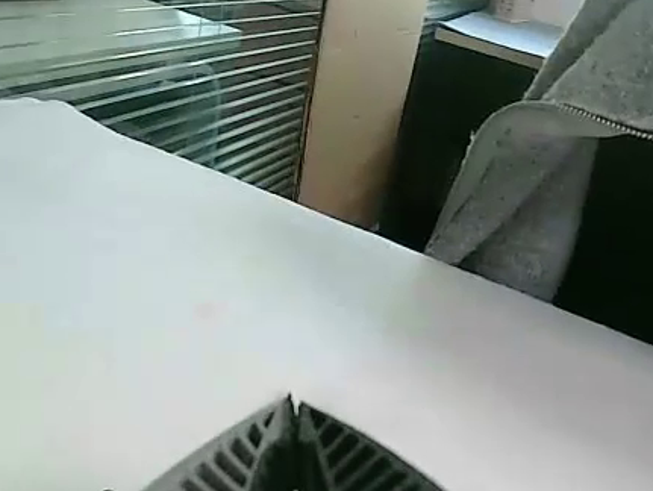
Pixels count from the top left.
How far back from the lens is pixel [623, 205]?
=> Depth: 18.5 in.
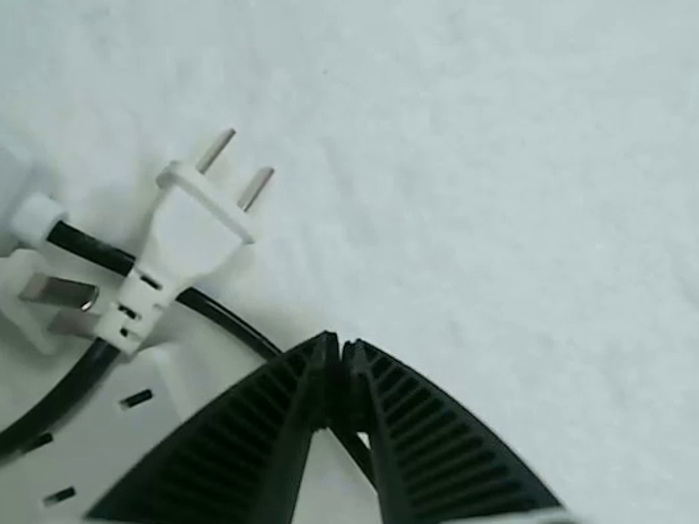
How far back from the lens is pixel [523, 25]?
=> Depth: 5.7 in.
